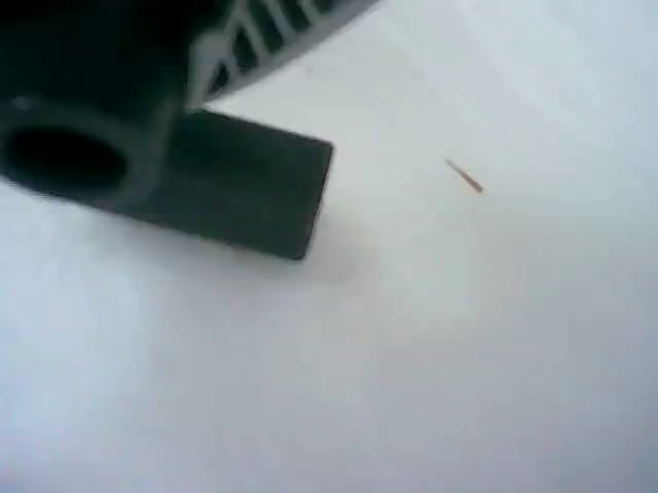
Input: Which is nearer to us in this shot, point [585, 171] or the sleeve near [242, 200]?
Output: the sleeve near [242, 200]
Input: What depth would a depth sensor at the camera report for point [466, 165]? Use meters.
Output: around 0.081 metres
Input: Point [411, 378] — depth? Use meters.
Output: around 0.060 metres
